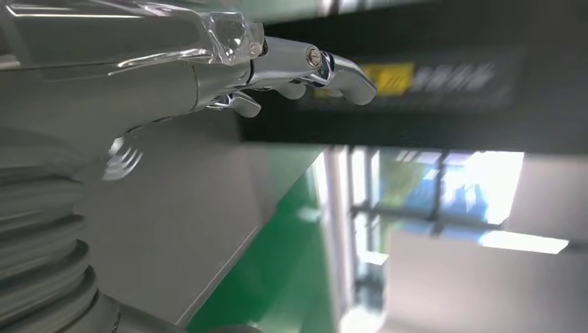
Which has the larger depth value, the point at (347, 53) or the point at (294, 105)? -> When the point at (347, 53) and the point at (294, 105) are compared by camera distance, the farther is the point at (294, 105).
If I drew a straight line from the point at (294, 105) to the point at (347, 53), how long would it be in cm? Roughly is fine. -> The vector from the point at (294, 105) to the point at (347, 53) has a length of 8 centimetres.
